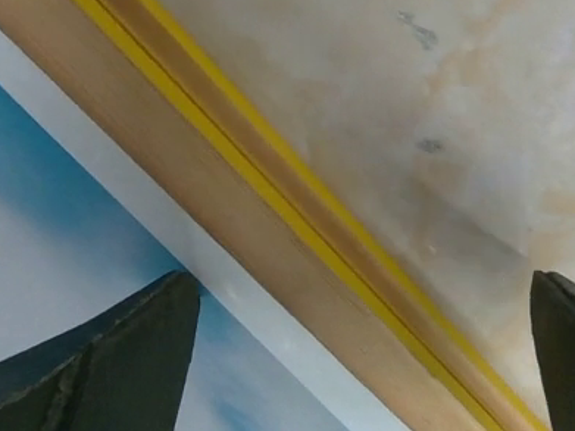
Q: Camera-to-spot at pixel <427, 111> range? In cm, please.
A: 13.7
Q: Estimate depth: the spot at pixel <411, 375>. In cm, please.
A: 15.2
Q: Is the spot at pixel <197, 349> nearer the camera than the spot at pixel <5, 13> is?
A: No
